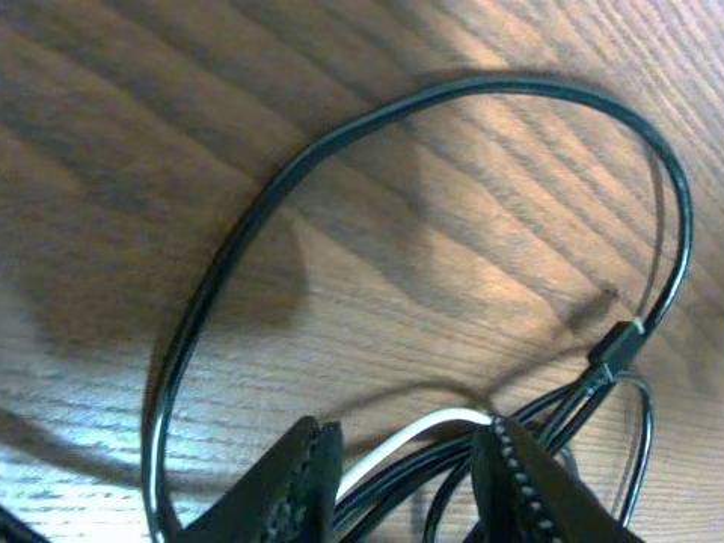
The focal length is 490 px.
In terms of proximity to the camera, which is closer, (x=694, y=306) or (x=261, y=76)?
(x=261, y=76)

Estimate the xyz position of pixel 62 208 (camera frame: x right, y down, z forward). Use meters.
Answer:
(-0.053, -0.011, 0.093)

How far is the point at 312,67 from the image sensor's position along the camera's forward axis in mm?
106

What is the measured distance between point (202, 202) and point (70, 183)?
0.074ft

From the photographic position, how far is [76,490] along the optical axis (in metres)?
0.105

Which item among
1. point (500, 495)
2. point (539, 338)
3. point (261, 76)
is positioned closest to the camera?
point (500, 495)

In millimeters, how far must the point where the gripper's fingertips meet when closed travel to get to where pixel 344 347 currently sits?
37

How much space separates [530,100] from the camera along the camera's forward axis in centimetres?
13.5

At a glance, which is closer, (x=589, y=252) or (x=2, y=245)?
(x=2, y=245)

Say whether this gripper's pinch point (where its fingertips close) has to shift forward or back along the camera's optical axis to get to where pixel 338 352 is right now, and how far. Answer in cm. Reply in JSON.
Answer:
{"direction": "forward", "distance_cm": 3.1}

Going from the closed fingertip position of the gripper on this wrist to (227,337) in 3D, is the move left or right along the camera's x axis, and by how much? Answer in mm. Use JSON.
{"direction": "left", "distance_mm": 38}

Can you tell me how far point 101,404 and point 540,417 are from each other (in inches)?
5.26

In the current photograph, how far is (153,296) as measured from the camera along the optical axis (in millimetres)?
103

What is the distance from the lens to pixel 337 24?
10.6cm

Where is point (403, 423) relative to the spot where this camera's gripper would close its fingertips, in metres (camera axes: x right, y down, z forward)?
(0.004, 0.010, 0.046)

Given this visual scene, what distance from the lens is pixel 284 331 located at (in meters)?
0.118

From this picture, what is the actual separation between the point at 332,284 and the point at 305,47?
2.09 inches

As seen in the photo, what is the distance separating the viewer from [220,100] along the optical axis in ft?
0.328

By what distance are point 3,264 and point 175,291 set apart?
2.8cm

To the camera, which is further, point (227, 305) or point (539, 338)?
point (539, 338)

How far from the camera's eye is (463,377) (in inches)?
5.81

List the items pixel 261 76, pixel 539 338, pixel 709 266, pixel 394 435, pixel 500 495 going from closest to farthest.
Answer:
pixel 500 495, pixel 261 76, pixel 394 435, pixel 539 338, pixel 709 266

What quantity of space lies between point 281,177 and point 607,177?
111mm

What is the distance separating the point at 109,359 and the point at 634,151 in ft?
0.545

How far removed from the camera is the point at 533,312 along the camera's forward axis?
0.509ft

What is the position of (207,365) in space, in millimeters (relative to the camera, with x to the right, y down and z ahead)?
(-34, 21, 111)

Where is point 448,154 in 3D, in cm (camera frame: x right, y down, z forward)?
(2.3, -3.1, 12.7)
